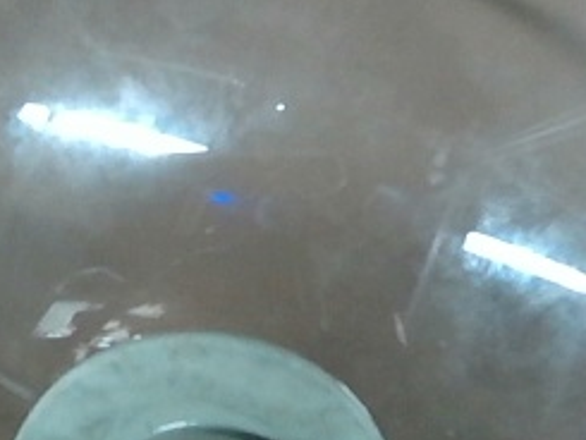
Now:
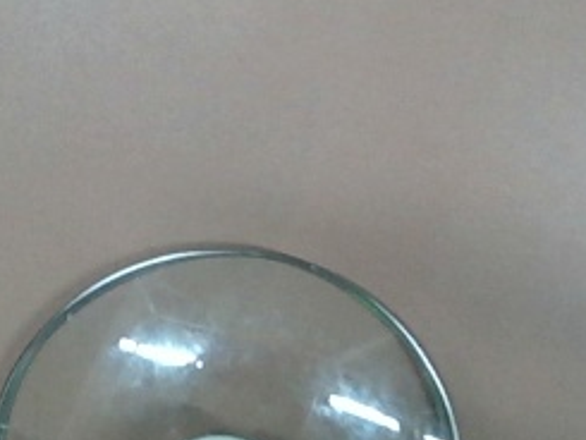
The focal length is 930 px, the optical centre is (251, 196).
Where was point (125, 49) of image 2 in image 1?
out of view
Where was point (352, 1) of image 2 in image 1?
out of view
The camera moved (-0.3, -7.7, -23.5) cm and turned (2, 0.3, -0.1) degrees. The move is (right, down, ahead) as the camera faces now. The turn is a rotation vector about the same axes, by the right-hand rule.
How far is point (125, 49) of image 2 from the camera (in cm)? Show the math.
Same point in image 1: out of view, so can't triangulate
Depth by eye ≈ 45.0 cm
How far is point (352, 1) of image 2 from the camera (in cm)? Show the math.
Same point in image 1: out of view, so can't triangulate
Depth by eye ≈ 45.1 cm
